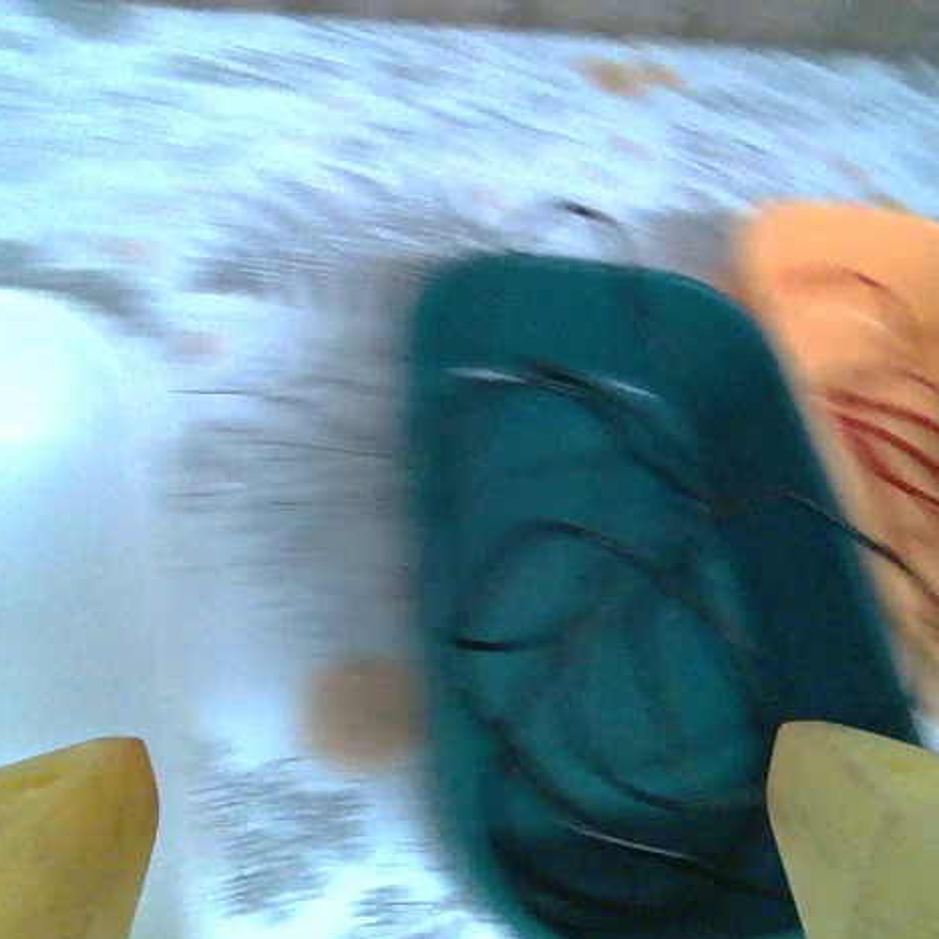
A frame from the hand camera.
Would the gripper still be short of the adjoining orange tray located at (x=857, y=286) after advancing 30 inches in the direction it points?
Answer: No
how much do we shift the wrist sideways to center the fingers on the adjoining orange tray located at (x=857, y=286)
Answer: Right 213 millimeters
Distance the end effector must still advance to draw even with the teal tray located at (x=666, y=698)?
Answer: 164 millimeters
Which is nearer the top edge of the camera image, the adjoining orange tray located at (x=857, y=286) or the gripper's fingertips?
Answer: The adjoining orange tray located at (x=857, y=286)
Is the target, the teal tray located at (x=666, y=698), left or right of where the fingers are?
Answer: Right
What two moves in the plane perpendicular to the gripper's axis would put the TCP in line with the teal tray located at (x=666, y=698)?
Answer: Right 82 millimeters / down 133 millimeters
